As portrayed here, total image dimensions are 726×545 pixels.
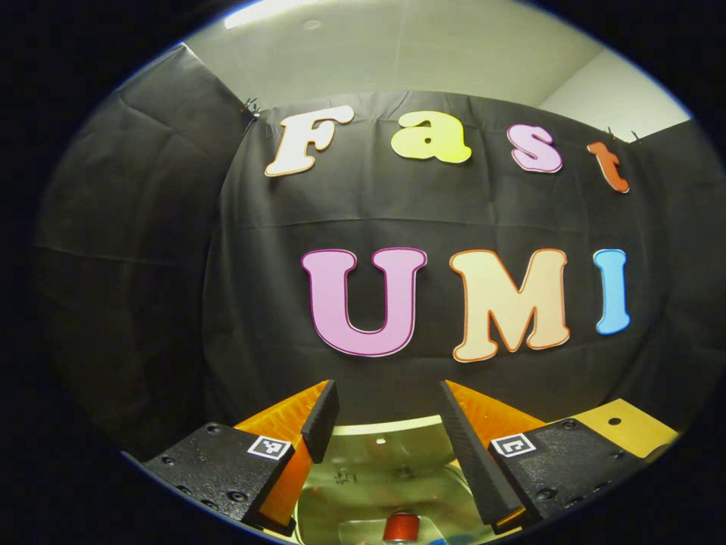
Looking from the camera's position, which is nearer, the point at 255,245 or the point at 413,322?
the point at 413,322

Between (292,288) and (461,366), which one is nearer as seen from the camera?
(461,366)

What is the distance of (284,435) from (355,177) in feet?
1.966

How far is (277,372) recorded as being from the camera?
57.4 centimetres

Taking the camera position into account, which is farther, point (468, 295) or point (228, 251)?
point (228, 251)

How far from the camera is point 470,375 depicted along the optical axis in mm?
486

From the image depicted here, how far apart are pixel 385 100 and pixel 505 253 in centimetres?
64.5

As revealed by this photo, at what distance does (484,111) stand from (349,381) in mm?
971

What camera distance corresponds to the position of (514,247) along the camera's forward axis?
489 mm

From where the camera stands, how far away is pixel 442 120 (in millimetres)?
547

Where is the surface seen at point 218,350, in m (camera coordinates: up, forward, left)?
(-0.260, 0.611, 0.445)

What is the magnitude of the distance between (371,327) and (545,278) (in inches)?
17.49

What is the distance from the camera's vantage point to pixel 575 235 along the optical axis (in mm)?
451

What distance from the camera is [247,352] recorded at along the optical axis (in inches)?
23.39

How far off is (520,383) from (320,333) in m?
0.531

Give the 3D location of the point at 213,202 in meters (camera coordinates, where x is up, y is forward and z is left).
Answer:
(0.249, 0.628, 0.472)

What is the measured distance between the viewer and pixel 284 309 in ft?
1.890

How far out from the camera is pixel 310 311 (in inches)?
22.18

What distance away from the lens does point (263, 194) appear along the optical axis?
61.2cm

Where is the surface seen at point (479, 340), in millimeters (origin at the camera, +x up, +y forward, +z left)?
(-175, 486, -262)

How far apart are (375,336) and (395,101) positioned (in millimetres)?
785
